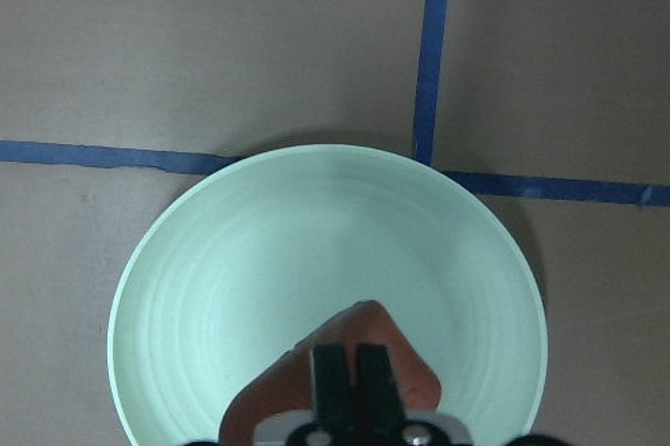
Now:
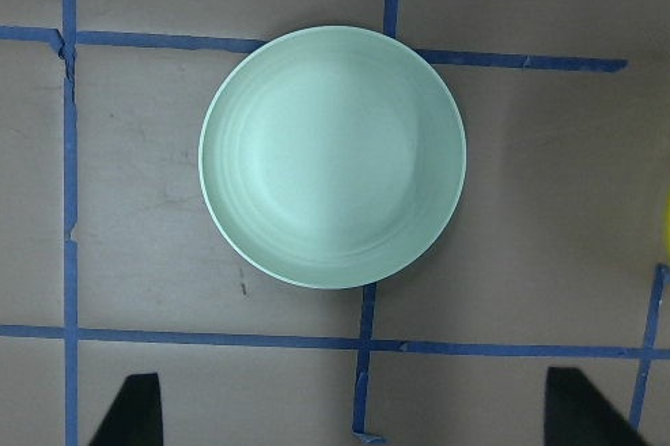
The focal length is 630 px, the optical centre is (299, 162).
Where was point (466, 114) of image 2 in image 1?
[544, 275]
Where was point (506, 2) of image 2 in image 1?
[615, 99]
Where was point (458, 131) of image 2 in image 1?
[535, 315]
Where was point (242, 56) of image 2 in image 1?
[184, 182]
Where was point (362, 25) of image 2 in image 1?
[377, 133]
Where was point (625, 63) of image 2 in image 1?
out of view
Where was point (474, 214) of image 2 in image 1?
[553, 425]
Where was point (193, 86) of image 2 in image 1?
[109, 224]
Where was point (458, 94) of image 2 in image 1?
[532, 243]
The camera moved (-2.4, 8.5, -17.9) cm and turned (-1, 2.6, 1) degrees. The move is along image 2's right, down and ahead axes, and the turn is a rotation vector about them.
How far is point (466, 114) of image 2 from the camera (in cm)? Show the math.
Match in image 1: (544, 275)
Lens distortion: small
Corrected for the turn = (544, 275) rotated by (1, -2.6, -1) degrees = (513, 258)
Parallax in y = 258 - 114 = 144 px
Pixels from centre = 258 - 162 = 96 px
Depth = (focal length * move down - pixels from centre * move ahead) / parallax = (630 * 8.5 - 96 * (-17.9)) / 144 = (5355 - (-1718.4)) / 144 = 7073.4 / 144 = 49.1 cm
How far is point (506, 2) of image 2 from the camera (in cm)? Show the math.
Match in image 1: (615, 99)
Lens distortion: small
Corrected for the turn = (615, 99) rotated by (1, -2.6, -1) degrees = (579, 84)
Parallax in y = 84 - 2 = 82 px
Pixels from centre = 84 - 162 = -78 px
Depth = (focal length * move down - pixels from centre * move ahead) / parallax = (630 * 8.5 - (-78) * (-17.9)) / 82 = (5355 - 1396.2) / 82 = 3958.8 / 82 = 48.3 cm
